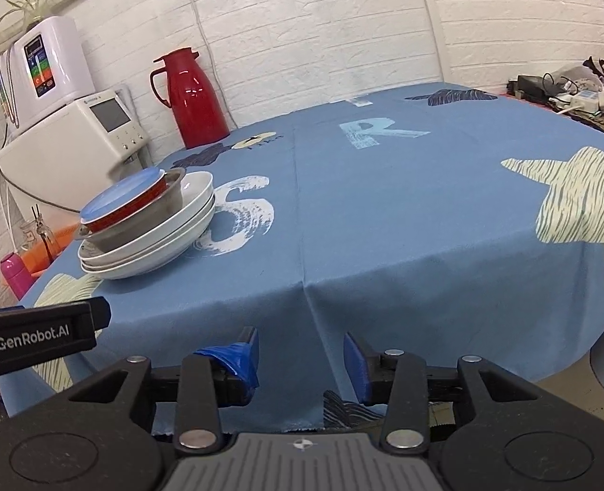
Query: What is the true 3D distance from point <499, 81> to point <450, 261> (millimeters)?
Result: It's about 1048 millimeters.
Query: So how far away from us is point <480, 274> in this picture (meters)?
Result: Its depth is about 0.239 meters.
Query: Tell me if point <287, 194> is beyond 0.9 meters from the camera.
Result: nope
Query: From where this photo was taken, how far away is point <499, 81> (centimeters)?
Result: Estimated at 94.6 centimeters.
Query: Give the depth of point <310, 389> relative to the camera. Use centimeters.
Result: 28.7 centimeters, roughly.
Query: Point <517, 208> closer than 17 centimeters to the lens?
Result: nope
